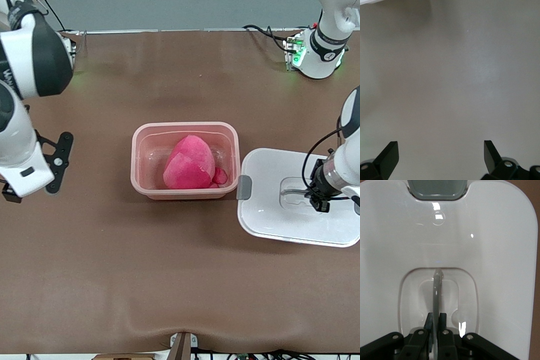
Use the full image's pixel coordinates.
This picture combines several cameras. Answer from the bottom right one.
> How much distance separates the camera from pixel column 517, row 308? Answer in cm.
17.6 cm
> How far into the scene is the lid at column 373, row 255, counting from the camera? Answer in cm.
16.5 cm
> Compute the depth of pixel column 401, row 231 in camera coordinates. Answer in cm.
16.4 cm
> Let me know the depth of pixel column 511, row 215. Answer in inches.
6.4 in
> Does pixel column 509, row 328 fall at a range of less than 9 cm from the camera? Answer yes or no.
no
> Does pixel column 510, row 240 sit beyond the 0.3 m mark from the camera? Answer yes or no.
no
